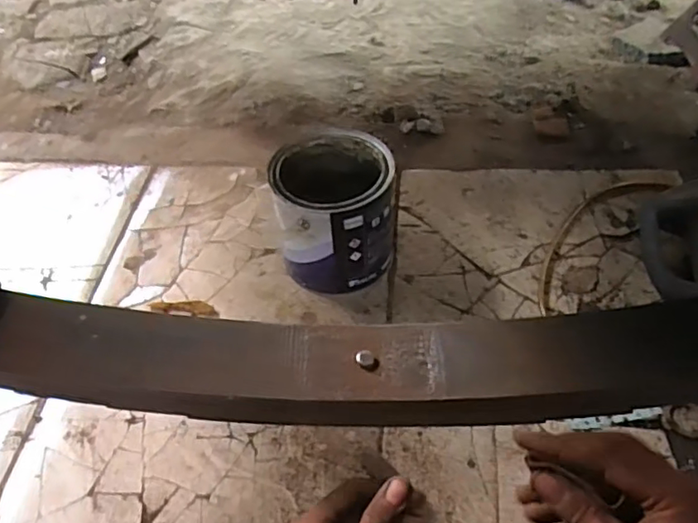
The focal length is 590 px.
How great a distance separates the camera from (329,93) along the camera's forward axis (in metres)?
1.005

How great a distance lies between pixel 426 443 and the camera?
2.070 ft

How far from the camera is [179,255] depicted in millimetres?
815

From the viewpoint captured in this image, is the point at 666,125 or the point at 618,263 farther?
the point at 666,125

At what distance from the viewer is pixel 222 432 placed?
65.0 centimetres

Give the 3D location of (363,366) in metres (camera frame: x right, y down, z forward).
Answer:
(0.010, 0.073, 0.412)

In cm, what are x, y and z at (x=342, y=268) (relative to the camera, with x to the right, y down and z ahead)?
(-0.8, 0.9, 71.4)

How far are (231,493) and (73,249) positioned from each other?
0.439m

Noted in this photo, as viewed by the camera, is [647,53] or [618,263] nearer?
[618,263]

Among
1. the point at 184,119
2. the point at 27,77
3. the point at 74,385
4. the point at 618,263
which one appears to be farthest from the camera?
the point at 27,77

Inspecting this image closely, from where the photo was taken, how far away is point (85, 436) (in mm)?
649

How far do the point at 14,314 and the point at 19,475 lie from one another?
1.123ft

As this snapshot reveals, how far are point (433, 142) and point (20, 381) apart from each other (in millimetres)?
699

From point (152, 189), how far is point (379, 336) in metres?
0.594

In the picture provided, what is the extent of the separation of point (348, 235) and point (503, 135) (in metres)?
0.372

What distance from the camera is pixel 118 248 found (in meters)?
0.831

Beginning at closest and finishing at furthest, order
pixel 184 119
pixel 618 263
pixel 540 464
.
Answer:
pixel 540 464 → pixel 618 263 → pixel 184 119

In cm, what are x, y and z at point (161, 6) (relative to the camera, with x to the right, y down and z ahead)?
(-40.1, -54.4, 124.6)

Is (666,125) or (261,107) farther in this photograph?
(261,107)

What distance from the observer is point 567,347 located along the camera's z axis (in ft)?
1.370

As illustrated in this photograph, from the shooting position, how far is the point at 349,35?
3.708ft

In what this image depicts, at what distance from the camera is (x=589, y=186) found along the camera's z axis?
2.724 ft

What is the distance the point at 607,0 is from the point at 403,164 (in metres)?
0.628
